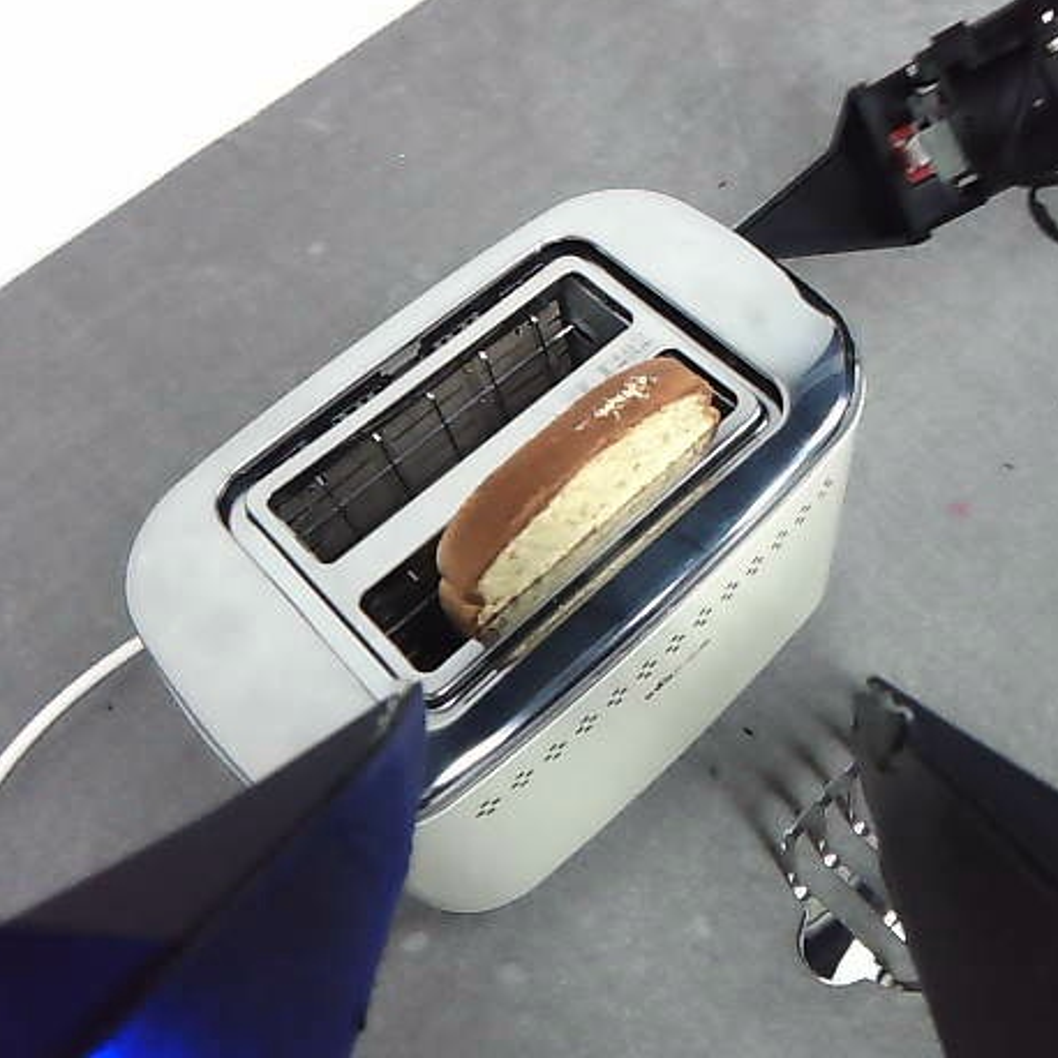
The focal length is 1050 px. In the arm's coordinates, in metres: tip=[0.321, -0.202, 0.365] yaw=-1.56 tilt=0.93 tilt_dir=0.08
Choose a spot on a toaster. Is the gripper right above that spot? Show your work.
Toaster: pixel (611, 652)
Going straight down, the gripper lands at: (738, 1037)
Gap right in the picture ≈ -0.028 m
Gap up in the picture ≈ 0.088 m
Picture right, in the arm's axes = (cos(yaw), sin(yaw)) = (cos(-1.56), sin(-1.56)) = (0.011, -1.000)
Picture up, in the arm's axes = (-sin(yaw), cos(yaw)) = (1.000, 0.011)
Move = gap right * picture right + gap up * picture up = -0.028 * (0.011, -1.000) + 0.088 * (1.000, 0.011) = (0.088, 0.029) m
Goal = tip + move = (0.321, -0.202) + (0.088, 0.029) = (0.409, -0.173) m
Distance to move = sqrt(0.088^2 + 0.029^2) = 0.093 m
Lined up (within 0.02 m)? 0.093 >= 0.02, so no
